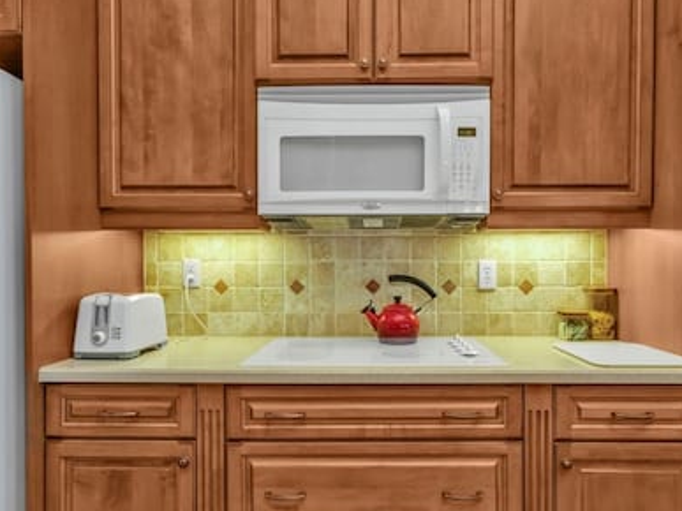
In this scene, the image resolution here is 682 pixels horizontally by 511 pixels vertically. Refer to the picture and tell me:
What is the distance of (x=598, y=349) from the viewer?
1.98 meters

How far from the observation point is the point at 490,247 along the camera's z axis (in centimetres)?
236

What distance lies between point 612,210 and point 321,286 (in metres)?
1.05

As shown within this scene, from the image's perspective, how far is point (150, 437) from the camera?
5.66ft

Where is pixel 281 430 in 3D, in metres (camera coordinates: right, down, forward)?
(-0.16, 0.48, 1.71)

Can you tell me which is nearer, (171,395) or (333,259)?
(171,395)

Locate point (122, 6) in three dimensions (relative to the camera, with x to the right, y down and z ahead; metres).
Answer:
(-0.69, -0.78, 2.06)

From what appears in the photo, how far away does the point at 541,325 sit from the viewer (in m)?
2.34

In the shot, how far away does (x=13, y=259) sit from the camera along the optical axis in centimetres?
176

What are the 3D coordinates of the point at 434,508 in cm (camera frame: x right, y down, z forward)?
(25, 68, 168)

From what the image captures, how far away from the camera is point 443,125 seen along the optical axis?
1.95 metres

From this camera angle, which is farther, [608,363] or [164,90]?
[164,90]

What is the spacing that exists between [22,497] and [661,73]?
2.23 m

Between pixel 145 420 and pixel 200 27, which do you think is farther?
pixel 200 27

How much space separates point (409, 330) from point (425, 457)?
540 mm

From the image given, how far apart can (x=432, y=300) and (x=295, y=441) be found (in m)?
0.87

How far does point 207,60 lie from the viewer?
6.75ft

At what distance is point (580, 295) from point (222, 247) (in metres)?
1.35

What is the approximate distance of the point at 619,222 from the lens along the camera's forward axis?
202cm

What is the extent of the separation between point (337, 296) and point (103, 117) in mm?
1006

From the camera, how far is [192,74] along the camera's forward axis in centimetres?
206

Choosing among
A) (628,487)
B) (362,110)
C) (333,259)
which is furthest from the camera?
(333,259)

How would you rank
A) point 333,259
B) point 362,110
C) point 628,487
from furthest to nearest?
1. point 333,259
2. point 362,110
3. point 628,487
